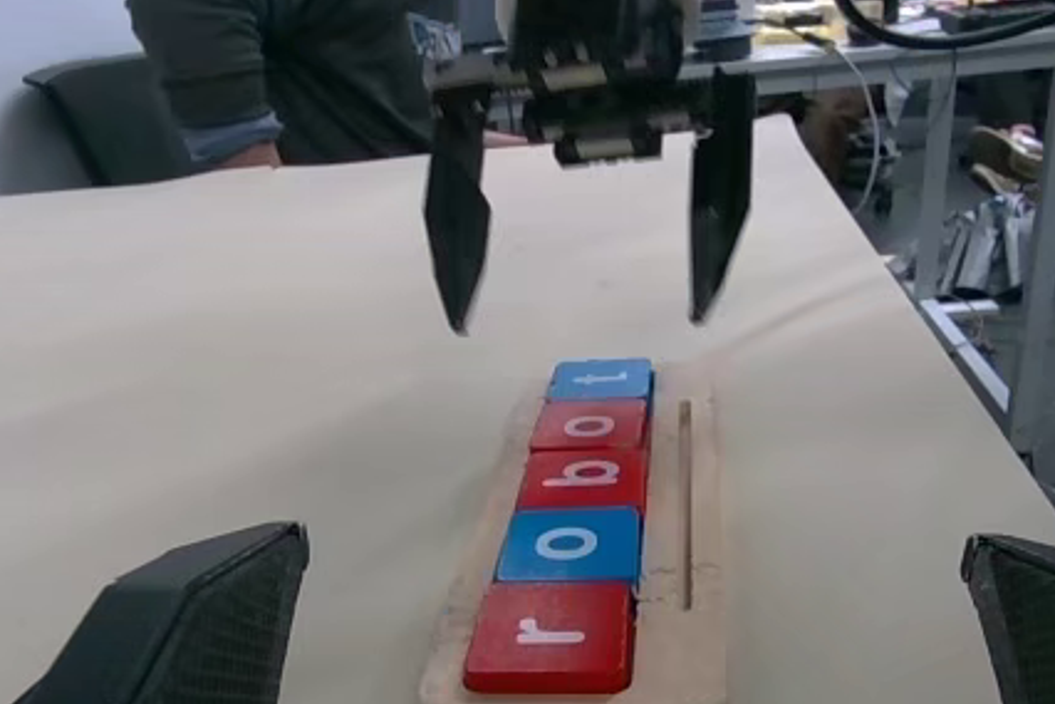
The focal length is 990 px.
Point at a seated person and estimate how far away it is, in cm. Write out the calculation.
Pixel: (295, 28)
Opposite edges: (134, 33), (409, 33)
Apparent size = 409 - 134 = 275 px
Actual size ≈ 29.8 cm
Depth = focal length · actual size / apparent size = 990 · 29.8 / 275 = 107.3 cm
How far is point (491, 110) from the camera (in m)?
0.297
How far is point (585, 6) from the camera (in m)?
0.266
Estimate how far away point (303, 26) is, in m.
1.035
